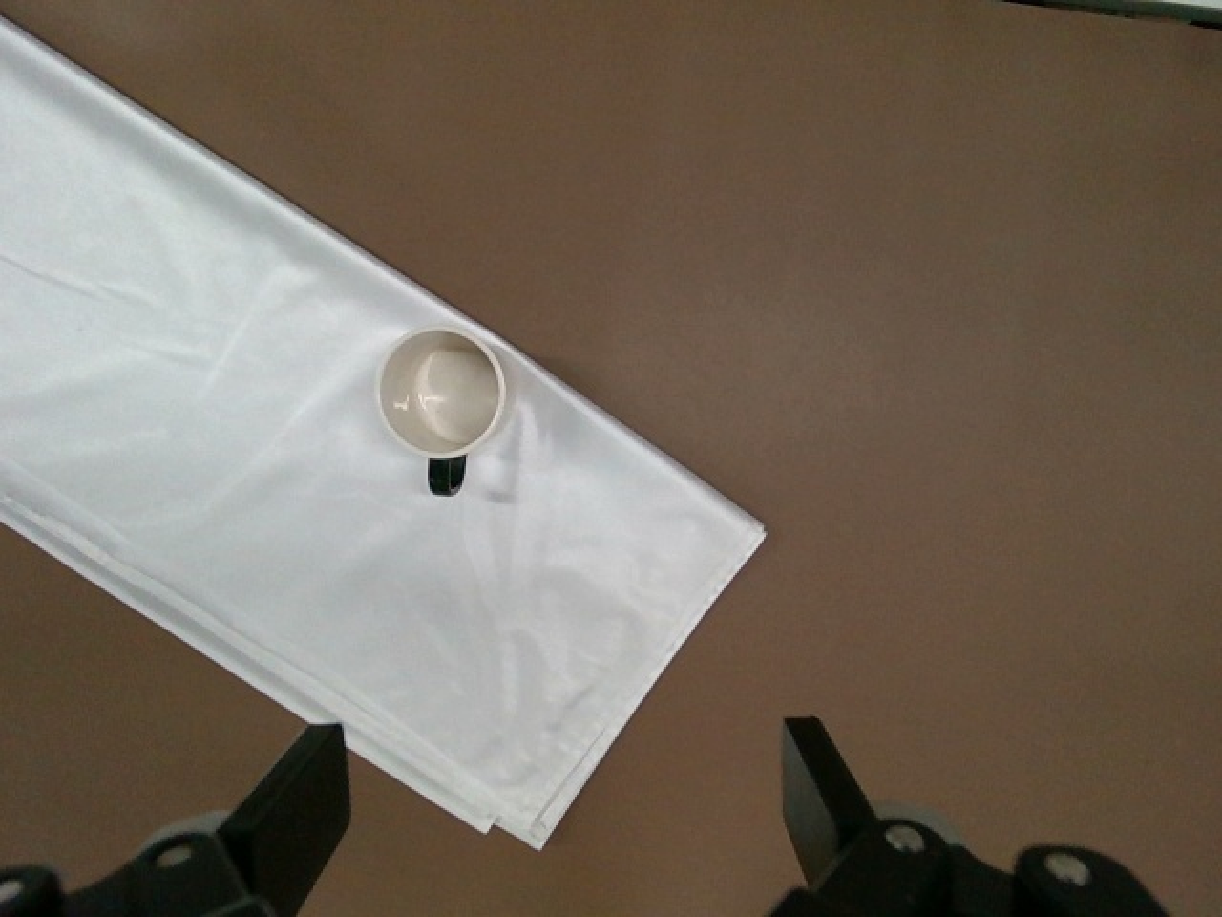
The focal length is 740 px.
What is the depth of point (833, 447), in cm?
60.6
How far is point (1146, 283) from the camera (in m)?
0.593
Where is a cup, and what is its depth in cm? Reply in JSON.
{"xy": [440, 381], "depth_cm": 60.5}
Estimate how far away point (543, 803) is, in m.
0.626
